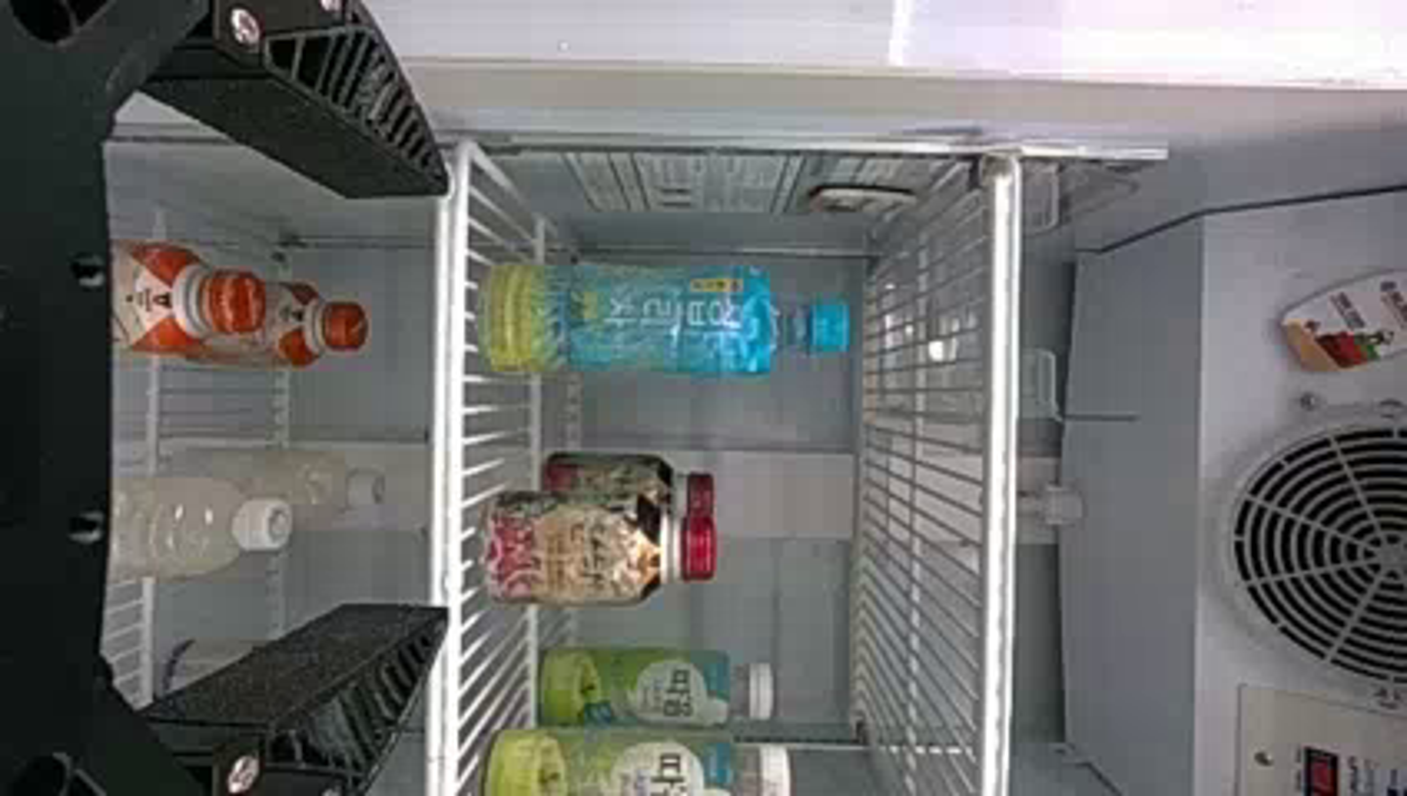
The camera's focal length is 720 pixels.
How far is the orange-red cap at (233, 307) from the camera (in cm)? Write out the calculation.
Real size ~ 3.5 cm
Edge pixels: (233, 273), (233, 333)
Apparent size = 333 - 273 = 60 px
Depth = focal length * real size / apparent size = 720 * 3.5 / 60 = 42.0 cm
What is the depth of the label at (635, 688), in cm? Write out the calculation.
Real size ~ 13.9 cm
Edge pixels: (542, 688), (731, 688)
Apparent size = 731 - 542 = 189 px
Depth = focal length * real size / apparent size = 720 * 13.9 / 189 = 53.0 cm
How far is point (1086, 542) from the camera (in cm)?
64.8
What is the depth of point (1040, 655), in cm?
70.6
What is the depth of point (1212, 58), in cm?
30.9
